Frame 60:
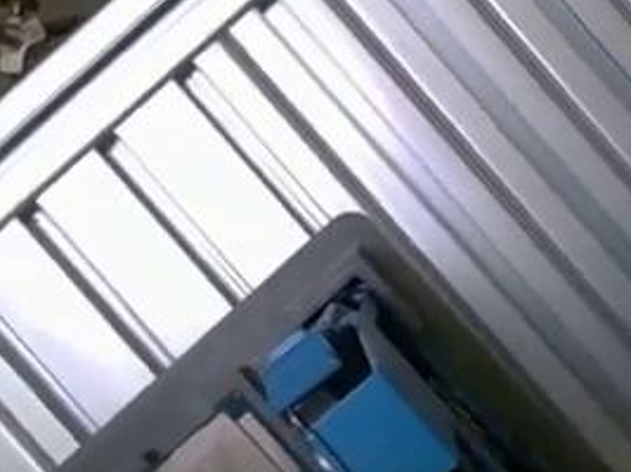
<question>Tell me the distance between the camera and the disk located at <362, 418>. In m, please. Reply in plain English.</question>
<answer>The disk located at <362, 418> sits 0.192 meters from the camera.</answer>
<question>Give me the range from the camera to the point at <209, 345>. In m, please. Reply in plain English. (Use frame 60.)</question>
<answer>Relative to the camera, the point at <209, 345> sits at a depth of 0.346 meters.</answer>
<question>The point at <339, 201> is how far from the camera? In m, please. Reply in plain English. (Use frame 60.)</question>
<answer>Measured from the camera, the point at <339, 201> is 0.349 meters away.</answer>
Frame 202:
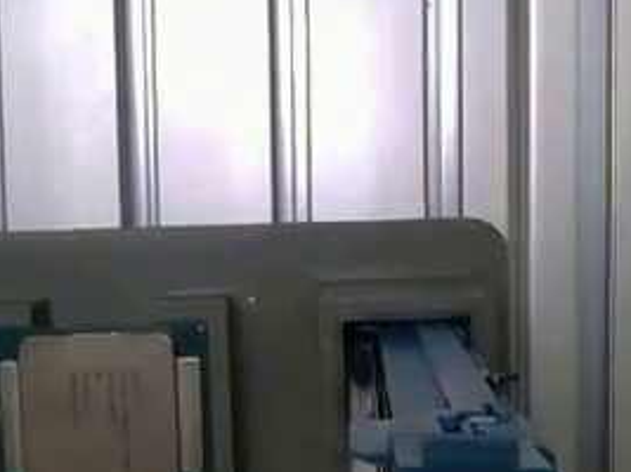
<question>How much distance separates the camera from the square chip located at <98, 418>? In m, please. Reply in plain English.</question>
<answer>The distance between the lens and the square chip located at <98, 418> is 0.224 meters.</answer>
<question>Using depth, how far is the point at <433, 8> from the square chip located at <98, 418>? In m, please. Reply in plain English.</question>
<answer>The segment joining the point at <433, 8> and the square chip located at <98, 418> has a length of 0.131 meters.</answer>
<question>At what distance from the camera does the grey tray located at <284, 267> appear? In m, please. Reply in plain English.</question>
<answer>The image puts the grey tray located at <284, 267> at a depth of 0.234 meters.</answer>
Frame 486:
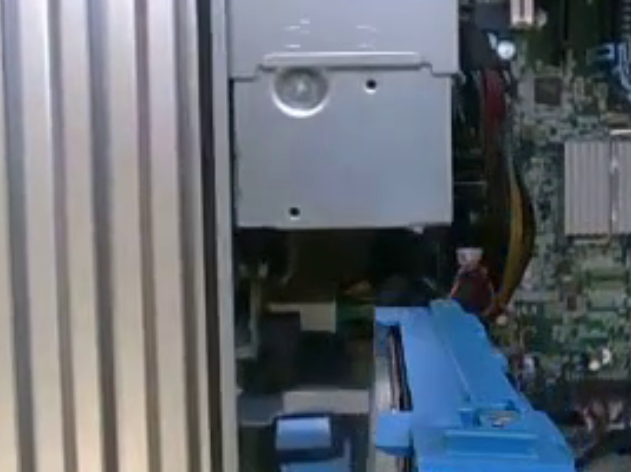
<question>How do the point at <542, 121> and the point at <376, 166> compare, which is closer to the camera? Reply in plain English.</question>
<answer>For the point at <542, 121> versus the point at <376, 166>, closer to the camera is the point at <376, 166>.</answer>
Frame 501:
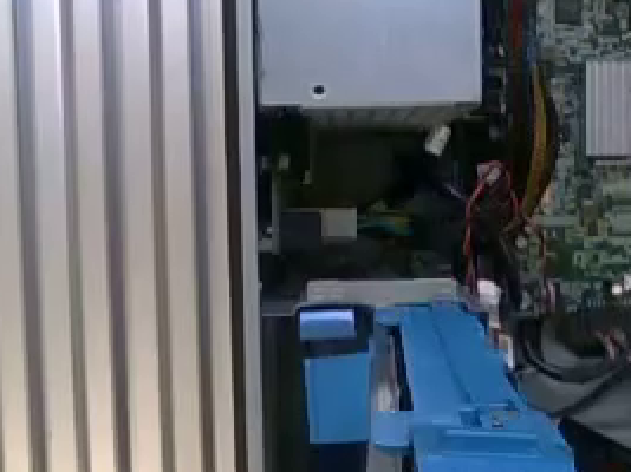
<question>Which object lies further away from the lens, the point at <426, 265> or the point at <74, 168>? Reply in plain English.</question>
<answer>Comparing the point at <426, 265> with the point at <74, 168>, the object at greater depth is the point at <74, 168>.</answer>
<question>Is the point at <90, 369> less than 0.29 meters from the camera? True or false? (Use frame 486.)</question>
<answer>False</answer>
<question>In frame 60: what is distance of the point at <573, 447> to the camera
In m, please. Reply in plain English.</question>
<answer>The estimated depth of the point at <573, 447> from the camera is 0.343 meters.</answer>
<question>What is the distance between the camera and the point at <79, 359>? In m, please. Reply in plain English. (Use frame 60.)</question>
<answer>The camera sees the point at <79, 359> at a depth of 0.356 meters.</answer>
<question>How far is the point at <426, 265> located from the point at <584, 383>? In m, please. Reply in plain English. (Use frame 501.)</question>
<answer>The distance separating the point at <426, 265> and the point at <584, 383> is roughly 0.134 meters.</answer>
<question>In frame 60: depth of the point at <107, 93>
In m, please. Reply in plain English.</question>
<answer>The point at <107, 93> is at a depth of 0.353 meters.</answer>
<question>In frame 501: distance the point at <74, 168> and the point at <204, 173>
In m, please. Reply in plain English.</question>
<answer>The vector from the point at <74, 168> to the point at <204, 173> has a length of 0.058 meters.</answer>
